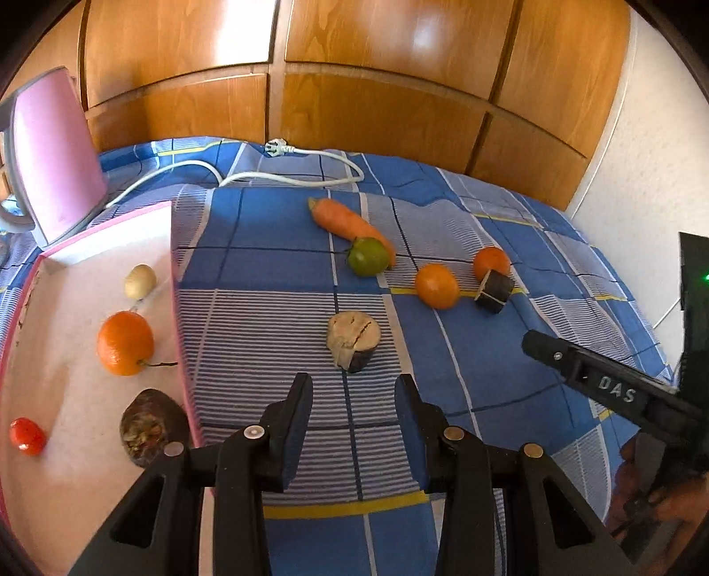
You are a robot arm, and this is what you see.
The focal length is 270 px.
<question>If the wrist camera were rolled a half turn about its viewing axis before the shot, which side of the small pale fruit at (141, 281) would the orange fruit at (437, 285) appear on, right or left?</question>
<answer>left</answer>
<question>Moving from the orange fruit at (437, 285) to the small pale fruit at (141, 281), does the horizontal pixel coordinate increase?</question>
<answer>no</answer>
